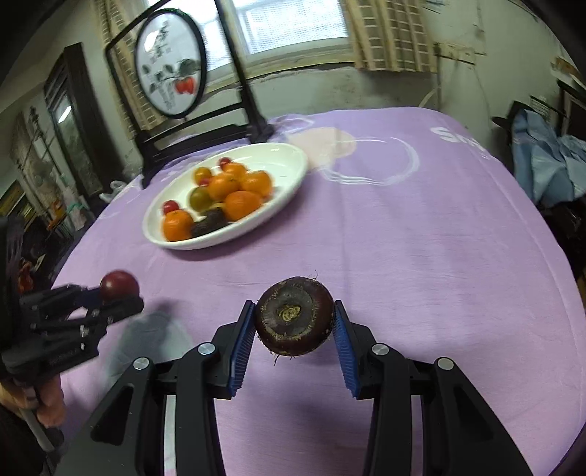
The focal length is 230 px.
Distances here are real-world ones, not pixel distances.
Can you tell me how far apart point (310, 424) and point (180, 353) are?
5.01 inches

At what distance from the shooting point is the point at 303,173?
0.26m

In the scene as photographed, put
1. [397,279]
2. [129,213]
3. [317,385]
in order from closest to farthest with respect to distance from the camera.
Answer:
[317,385] → [397,279] → [129,213]

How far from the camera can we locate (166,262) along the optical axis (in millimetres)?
260

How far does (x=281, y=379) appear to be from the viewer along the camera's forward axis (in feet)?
0.47

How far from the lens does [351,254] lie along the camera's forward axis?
0.667 ft

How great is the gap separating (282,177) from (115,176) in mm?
1611

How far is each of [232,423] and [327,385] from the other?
0.08 m

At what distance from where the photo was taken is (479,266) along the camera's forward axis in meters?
0.15

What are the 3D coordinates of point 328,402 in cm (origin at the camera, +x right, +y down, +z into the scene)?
(2.3, 10.2, 12.5)

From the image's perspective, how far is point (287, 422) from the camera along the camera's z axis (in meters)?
0.12

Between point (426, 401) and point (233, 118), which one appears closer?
point (426, 401)

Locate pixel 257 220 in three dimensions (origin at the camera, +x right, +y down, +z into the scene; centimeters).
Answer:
(-3.8, -3.0, 23.0)

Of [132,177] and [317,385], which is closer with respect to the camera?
[317,385]

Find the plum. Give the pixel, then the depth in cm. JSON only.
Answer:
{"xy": [119, 285], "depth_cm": 14.4}

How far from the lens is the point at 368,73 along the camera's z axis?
72.7cm

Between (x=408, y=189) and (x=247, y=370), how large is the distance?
0.825 feet

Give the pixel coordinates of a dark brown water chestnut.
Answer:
(293, 316)

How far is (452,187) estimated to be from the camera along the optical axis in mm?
222
